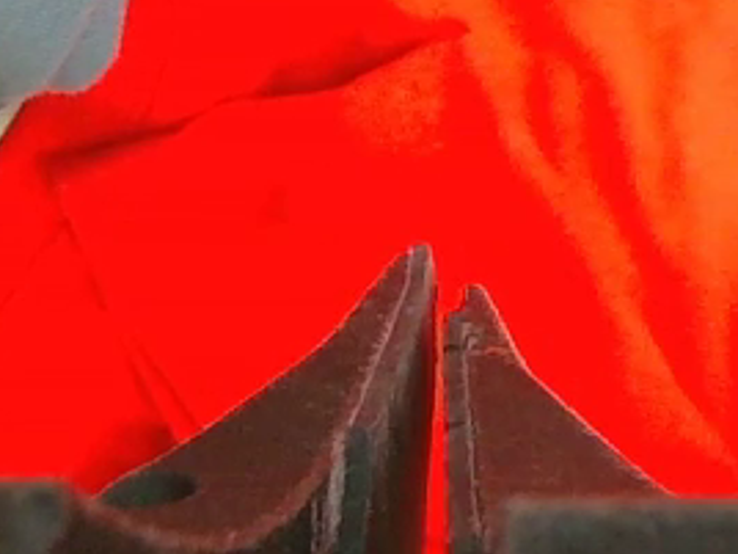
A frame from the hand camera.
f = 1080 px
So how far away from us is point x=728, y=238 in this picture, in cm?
About 25.3 centimetres from the camera.
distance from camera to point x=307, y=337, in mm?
221 millimetres.
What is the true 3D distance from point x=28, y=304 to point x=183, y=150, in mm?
Around 39 millimetres.
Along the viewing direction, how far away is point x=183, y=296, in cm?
Somewhere near 21.0 centimetres.
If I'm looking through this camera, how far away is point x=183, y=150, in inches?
About 7.8 inches.
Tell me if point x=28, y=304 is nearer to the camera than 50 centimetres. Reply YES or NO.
YES
